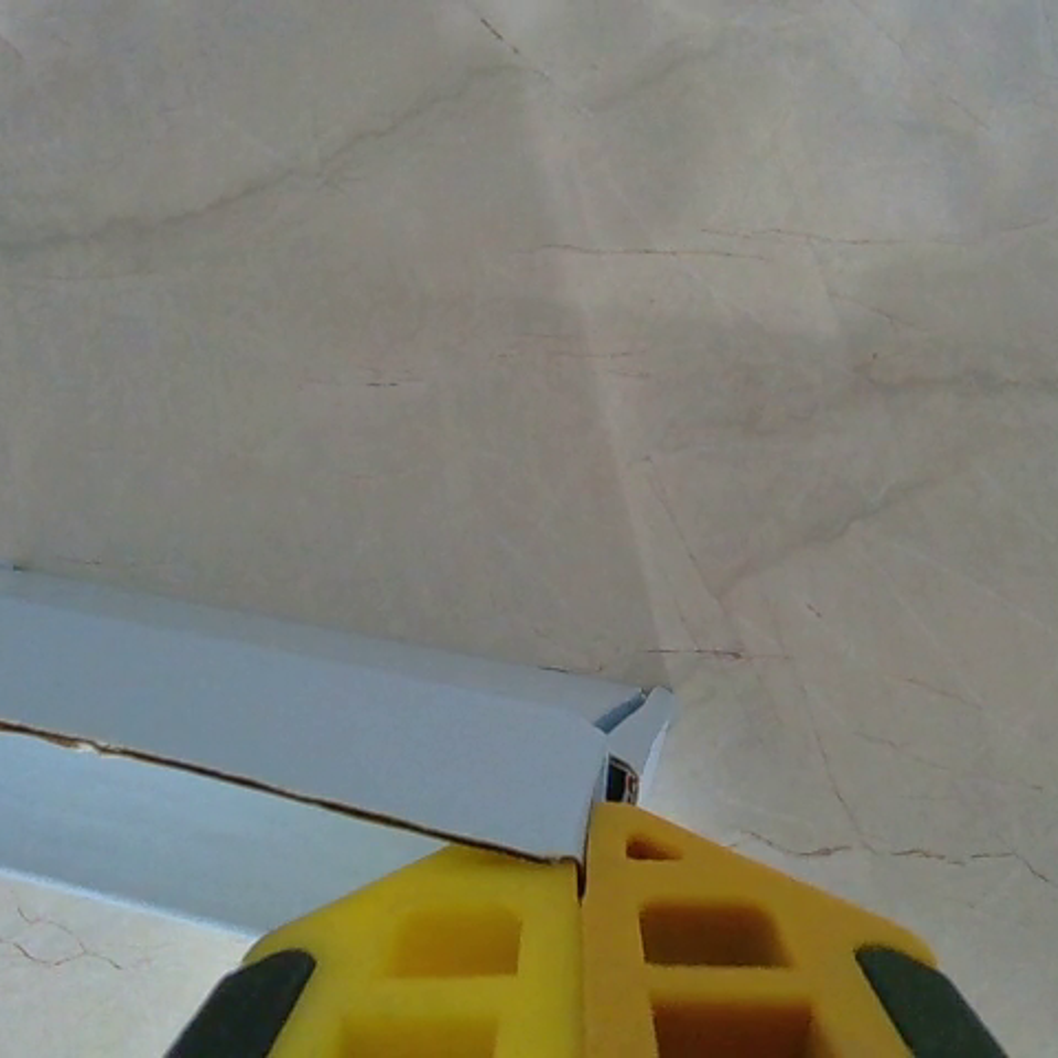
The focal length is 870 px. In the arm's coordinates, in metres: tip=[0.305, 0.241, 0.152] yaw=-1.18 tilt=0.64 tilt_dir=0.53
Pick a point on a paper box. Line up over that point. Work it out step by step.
Paper box: at (228, 739)
Going straight down, the gripper lands at: (633, 755)
Error right in the image ≈ -0.040 m
Error up in the image ≈ 0.013 m
Image right, in the arm's axes = (cos(yaw), sin(yaw)) = (cos(-1.18), sin(-1.18)) = (0.381, -0.925)
Image up, in the arm's axes = (-sin(yaw), cos(yaw)) = (0.925, 0.381)
Move = error right · image right + error up · image up = -0.040 · (0.381, -0.925) + 0.013 · (0.925, 0.381) = (-0.003, 0.042) m
Target = tip + move = (0.305, 0.241) + (-0.003, 0.042) = (0.302, 0.283) m
Distance to move = √((-0.003)² + 0.042²) = 0.042 m
Lined up before moving (within 0.02 m)? 0.042 ≥ 0.02, so no
